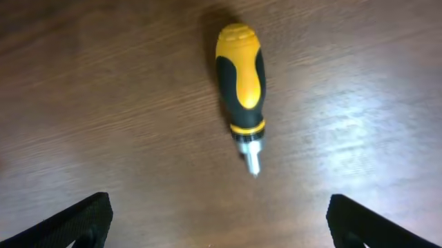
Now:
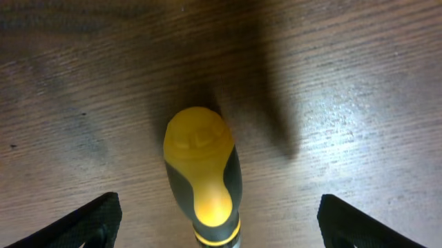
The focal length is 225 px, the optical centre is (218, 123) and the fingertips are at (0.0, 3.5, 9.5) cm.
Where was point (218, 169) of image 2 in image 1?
[252, 55]
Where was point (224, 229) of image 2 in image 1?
[255, 113]
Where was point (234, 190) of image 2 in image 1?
[261, 78]
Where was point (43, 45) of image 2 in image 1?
out of view
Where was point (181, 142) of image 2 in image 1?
[230, 36]
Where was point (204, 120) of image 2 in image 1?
[243, 27]
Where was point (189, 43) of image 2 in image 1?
out of view
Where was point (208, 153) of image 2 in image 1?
[246, 42]
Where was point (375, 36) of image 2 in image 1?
out of view
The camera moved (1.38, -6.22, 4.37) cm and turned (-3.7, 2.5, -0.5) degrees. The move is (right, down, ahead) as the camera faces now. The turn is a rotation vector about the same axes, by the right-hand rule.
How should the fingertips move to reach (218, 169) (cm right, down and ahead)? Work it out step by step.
In image 1: (252, 55)
Lens distortion: small
Without the rotation = (252, 55) rotated by (3.7, -2.5, 0.5) degrees = (243, 40)
Shift in y = 40 - 169 = -129 px
Pixels from centre = 40 - 123 = -83 px
Depth = (focal length * move down - pixels from centre * move ahead) / shift = (225 * (-6.22) - (-83) * 4.37) / (-129) = (-1399.5 - (-362.71)) / (-129) = -1036.79 / (-129) = 8.0 cm
Right of the camera = (x - centre x) * depth / focal length = (218 - 218) * 8.0 / 225 = 0.0 cm
Down from the camera = (y - centre y) * depth / focal length = (169 - 123) * 8.0 / 225 = 1.6 cm
Offset = (right, down, depth) - fingertips = (0.0, 1.6, 8.0) - (0.0, 3.5, 9.5) = (0.0, -1.9, -1.5) cm
Between the fingers? no
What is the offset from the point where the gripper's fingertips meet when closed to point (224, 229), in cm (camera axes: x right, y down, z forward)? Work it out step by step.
In image 1: (255, 113)
Lens distortion: small
Without the rotation = (255, 113) rotated by (3.7, -2.5, 0.5) degrees = (245, 99)
Shift in y = 99 - 229 = -130 px
Pixels from centre = 99 - 123 = -24 px
Depth = (focal length * move down - pixels from centre * move ahead) / shift = (225 * (-6.22) - (-24) * 4.37) / (-130) = (-1399.5 - (-104.88)) / (-130) = -1294.62 / (-130) = 10.0 cm
Right of the camera = (x - centre x) * depth / focal length = (224 - 218) * 10.0 / 225 = 0.3 cm
Down from the camera = (y - centre y) * depth / focal length = (229 - 123) * 10.0 / 225 = 4.7 cm
Offset = (right, down, depth) - fingertips = (0.3, 4.7, 10.0) - (0.0, 3.5, 9.5) = (0.3, 1.2, 0.5) cm
Between the fingers? maybe
